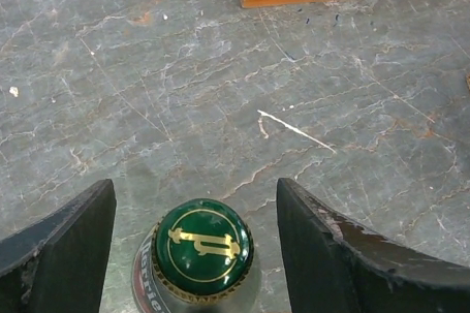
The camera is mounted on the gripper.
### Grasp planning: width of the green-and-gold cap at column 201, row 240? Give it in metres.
0.026 metres.

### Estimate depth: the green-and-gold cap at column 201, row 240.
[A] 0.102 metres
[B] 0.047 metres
A

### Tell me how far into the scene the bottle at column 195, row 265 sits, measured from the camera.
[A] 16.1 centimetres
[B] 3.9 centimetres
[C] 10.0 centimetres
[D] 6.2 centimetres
C

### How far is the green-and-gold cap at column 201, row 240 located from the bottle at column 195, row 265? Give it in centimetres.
0.6 centimetres.

